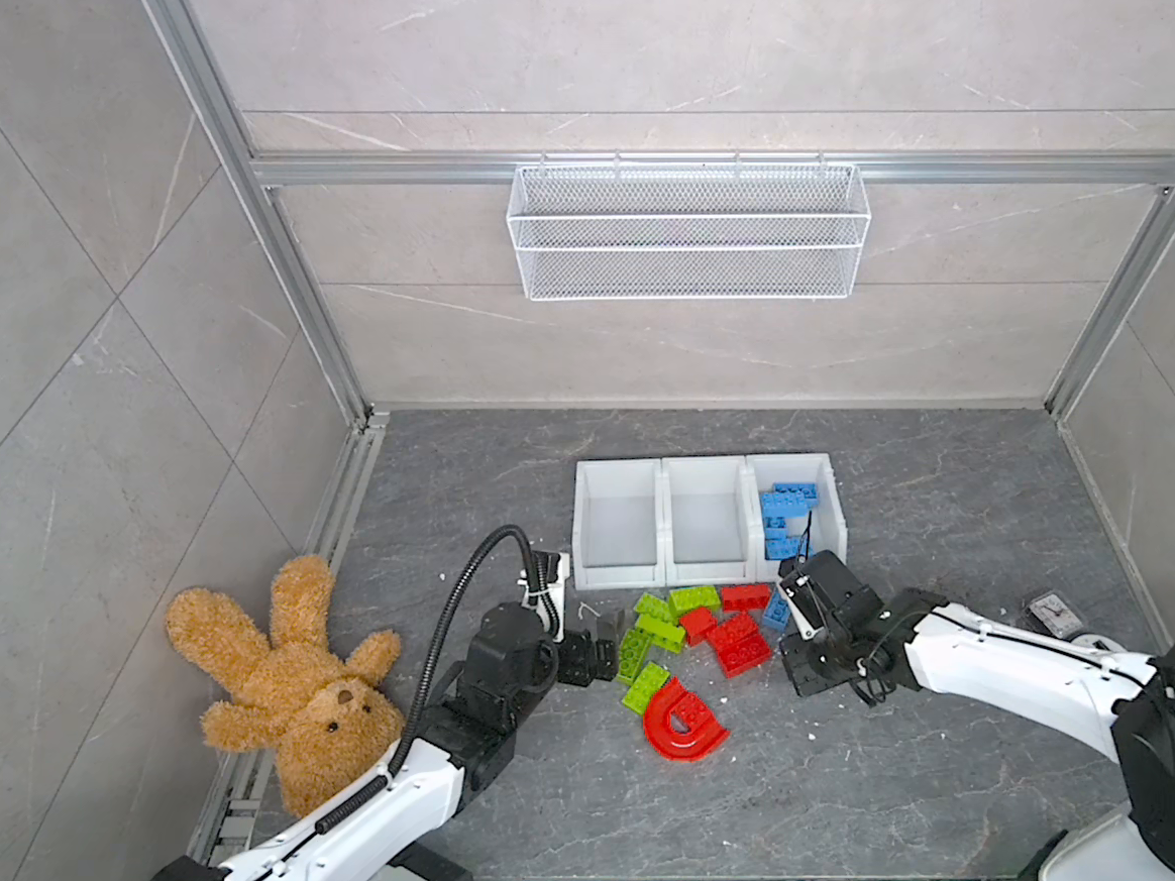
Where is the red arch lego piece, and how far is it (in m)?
(680, 725), 0.886 m
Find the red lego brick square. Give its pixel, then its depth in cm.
(698, 624), 95.2 cm
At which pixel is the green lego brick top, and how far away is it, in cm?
(681, 600), 96.5 cm
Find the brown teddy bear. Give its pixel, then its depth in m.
(328, 718), 0.796 m
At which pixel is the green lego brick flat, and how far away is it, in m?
(647, 606), 0.989 m
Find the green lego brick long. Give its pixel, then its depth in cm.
(668, 634), 94.3 cm
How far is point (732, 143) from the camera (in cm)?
93.0
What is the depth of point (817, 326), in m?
1.147
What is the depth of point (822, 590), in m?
0.702
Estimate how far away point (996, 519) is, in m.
1.095
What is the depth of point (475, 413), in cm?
122.9
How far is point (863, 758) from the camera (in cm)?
86.9
